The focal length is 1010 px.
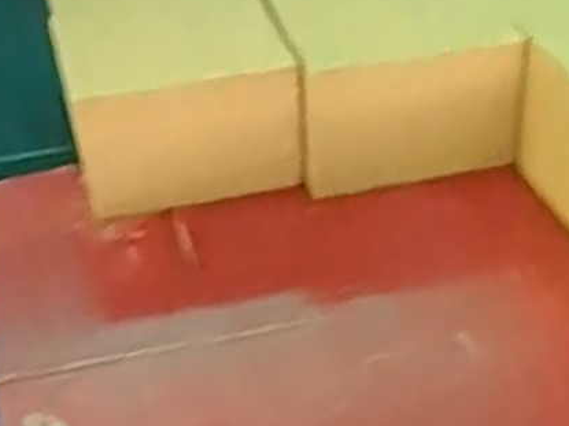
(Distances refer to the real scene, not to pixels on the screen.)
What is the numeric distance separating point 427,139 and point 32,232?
0.30 meters

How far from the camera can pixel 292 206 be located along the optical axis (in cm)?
74.0

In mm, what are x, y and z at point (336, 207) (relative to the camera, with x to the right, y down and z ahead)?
(38, -4, 743)

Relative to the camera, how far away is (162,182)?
770 mm

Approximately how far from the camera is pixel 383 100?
0.72 m

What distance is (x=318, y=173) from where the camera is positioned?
2.498ft

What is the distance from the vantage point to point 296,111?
28.83 inches

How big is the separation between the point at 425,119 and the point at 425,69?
0.140ft

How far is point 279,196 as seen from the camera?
759 mm

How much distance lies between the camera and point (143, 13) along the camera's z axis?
84.1 cm

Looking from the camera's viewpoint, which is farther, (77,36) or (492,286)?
(77,36)

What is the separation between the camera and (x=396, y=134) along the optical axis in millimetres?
749

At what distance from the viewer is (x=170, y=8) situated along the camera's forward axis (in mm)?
847

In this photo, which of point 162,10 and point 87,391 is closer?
point 87,391

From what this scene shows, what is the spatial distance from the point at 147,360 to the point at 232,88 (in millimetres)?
206

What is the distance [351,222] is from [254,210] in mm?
71

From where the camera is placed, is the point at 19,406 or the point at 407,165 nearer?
the point at 19,406

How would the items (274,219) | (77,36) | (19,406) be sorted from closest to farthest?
(19,406) → (274,219) → (77,36)

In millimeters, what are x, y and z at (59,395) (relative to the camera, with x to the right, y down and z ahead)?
(-135, 110, 596)

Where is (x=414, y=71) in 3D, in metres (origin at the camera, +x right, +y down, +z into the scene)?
(0.090, -0.098, 0.714)

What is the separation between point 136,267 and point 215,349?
0.341 feet

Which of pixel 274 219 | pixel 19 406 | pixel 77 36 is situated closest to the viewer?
pixel 19 406

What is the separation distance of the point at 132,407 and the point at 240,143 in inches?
9.24
